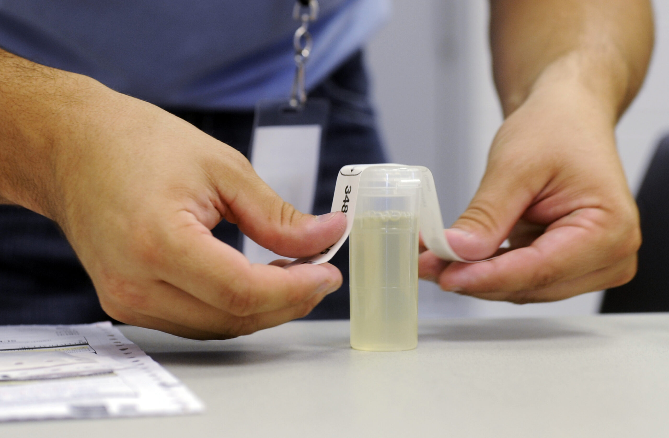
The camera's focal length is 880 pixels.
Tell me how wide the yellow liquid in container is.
3.3 centimeters.
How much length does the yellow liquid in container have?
6.9 centimeters.
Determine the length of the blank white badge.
10.9 centimeters.
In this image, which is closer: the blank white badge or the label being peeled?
The label being peeled.
